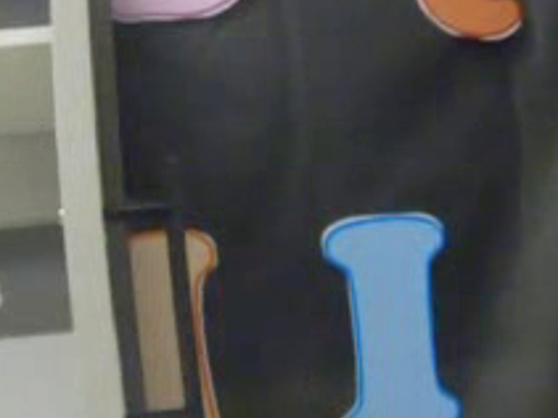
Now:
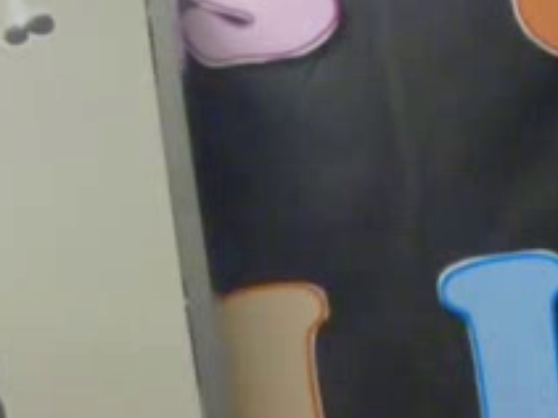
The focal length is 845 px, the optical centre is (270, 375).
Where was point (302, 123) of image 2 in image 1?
[204, 79]
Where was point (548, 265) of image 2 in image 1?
[426, 228]
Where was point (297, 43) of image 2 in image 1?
[206, 5]
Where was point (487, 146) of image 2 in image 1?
[377, 113]
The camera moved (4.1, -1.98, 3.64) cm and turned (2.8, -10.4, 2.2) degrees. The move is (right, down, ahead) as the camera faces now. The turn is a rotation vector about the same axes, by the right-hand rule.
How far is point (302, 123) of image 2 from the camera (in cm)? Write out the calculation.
In image 1: (204, 79)
Lens distortion: too large to triangulate
Depth: about 89.4 cm
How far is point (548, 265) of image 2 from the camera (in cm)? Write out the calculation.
In image 1: (426, 228)
Lens distortion: too large to triangulate
Depth: about 90.6 cm
